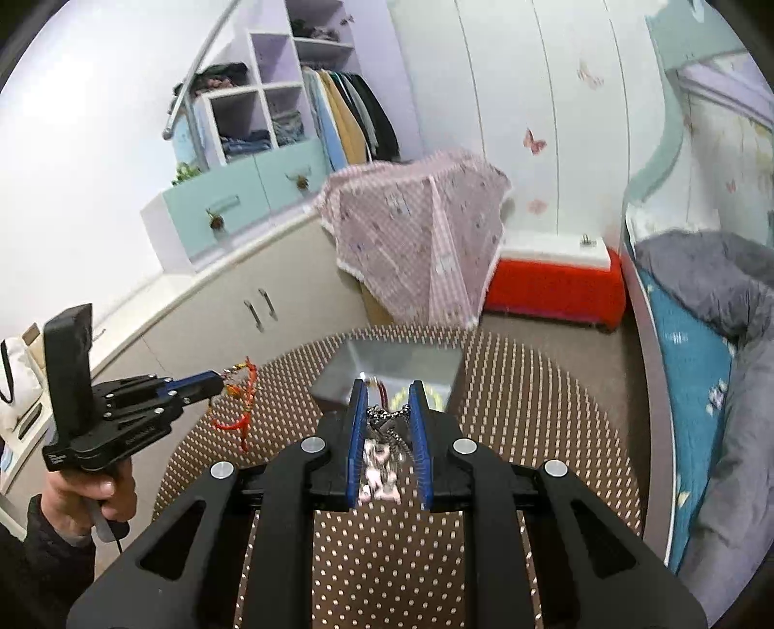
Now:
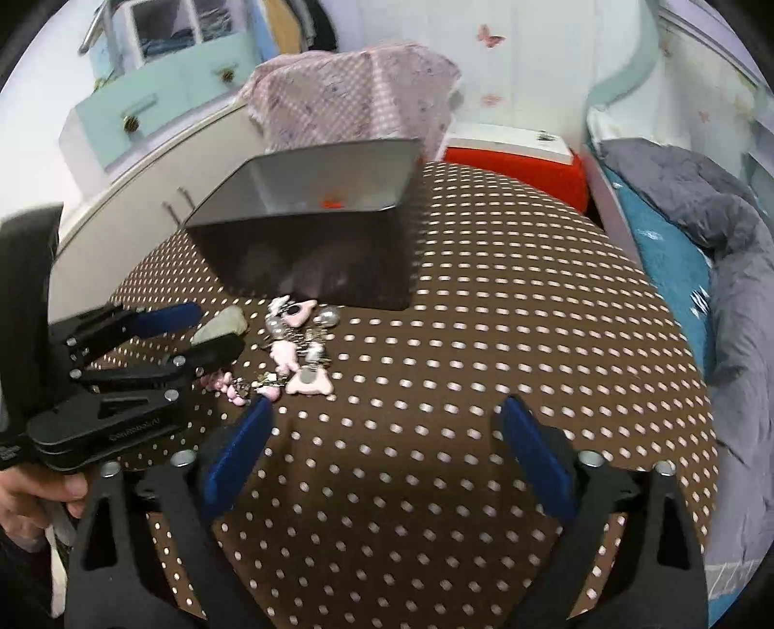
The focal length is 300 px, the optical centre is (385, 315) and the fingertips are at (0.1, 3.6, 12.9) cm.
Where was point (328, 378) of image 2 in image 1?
[398, 492]
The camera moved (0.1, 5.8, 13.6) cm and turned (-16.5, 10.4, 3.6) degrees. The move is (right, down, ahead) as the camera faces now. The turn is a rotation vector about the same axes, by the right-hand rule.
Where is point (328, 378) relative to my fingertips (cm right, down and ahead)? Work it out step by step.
In image 1: (398, 492)
Lens distortion: too large to triangulate
Estimated depth ~ 15.2 cm
Right of the camera ~ -3.0 cm
Down from the camera ~ 3.3 cm
Offset = (right, down, depth) - fingertips = (-3.0, 3.3, 15.2) - (0.1, 3.6, 12.9) = (-3.1, -0.3, 2.3) cm
If I closed now, would that point be between the fingertips? no
